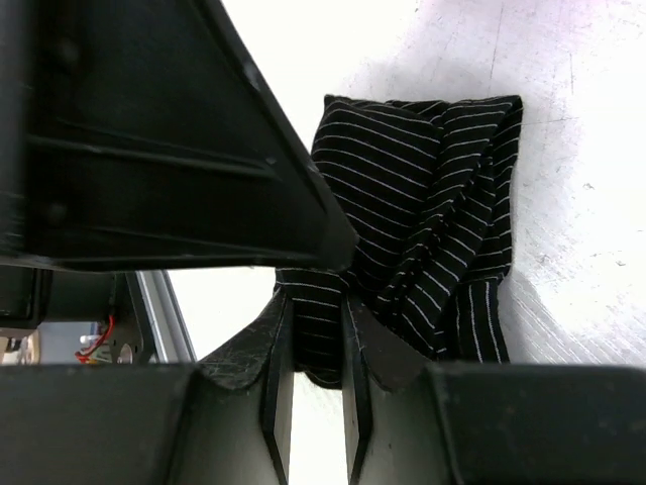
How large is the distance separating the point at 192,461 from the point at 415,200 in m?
0.116

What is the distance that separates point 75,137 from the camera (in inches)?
3.04

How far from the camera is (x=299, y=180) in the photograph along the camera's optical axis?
3.89 inches

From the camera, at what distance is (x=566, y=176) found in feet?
0.375

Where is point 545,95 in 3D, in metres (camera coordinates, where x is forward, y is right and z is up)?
(0.121, 0.069, 0.045)

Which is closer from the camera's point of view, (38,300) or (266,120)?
(266,120)

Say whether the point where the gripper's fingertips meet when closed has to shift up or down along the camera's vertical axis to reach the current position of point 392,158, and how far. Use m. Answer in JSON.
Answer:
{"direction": "up", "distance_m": 0.048}

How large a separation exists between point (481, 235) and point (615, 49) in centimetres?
6.2

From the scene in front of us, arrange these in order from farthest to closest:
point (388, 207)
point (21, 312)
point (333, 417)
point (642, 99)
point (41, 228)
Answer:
1. point (21, 312)
2. point (333, 417)
3. point (388, 207)
4. point (642, 99)
5. point (41, 228)

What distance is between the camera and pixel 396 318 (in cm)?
13.3

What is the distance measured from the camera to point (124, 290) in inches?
13.98

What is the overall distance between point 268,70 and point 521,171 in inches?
6.49

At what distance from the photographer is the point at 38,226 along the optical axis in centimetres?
7.5

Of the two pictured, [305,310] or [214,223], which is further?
[305,310]

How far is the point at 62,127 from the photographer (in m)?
0.076

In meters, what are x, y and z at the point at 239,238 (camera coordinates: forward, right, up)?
(0.094, -0.019, 0.001)

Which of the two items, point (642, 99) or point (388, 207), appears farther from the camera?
point (388, 207)

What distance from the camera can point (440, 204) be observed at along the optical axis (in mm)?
132

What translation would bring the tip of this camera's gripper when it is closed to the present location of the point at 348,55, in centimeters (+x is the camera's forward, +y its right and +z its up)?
(3.7, 1.6, 10.6)

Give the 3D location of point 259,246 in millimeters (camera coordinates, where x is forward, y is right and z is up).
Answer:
(96, -15, -1)

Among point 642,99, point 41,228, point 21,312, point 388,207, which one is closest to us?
point 41,228

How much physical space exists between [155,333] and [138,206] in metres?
0.258

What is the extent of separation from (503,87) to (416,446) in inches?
5.06

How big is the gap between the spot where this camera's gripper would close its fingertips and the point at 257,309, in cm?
7.7

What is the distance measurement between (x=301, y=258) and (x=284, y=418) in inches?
1.48

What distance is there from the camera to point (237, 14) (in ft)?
0.888

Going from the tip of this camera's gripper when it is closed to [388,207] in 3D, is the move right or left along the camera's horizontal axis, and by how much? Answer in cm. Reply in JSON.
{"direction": "right", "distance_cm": 2.6}
